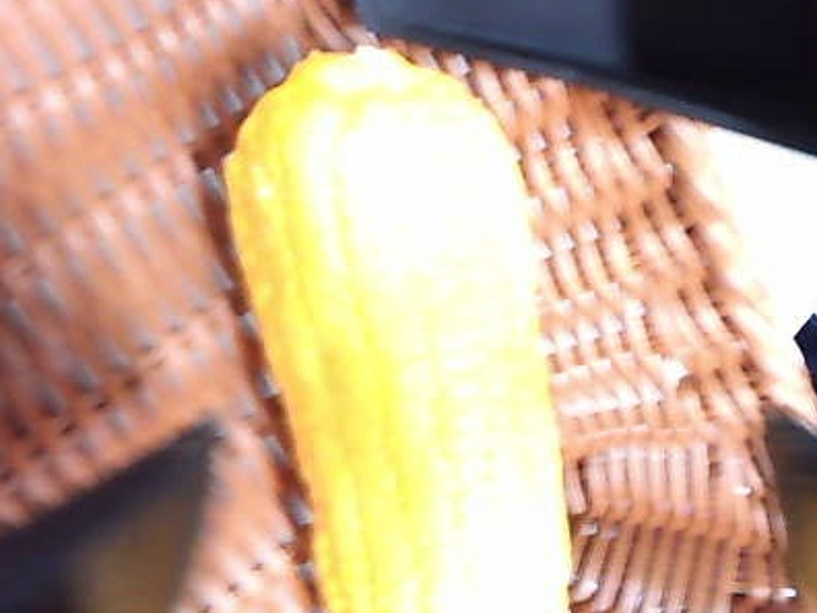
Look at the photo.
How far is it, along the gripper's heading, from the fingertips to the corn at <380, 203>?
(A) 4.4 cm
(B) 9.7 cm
(A) 4.4 cm
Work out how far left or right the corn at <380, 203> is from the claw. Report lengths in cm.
Left: 2.0 cm.
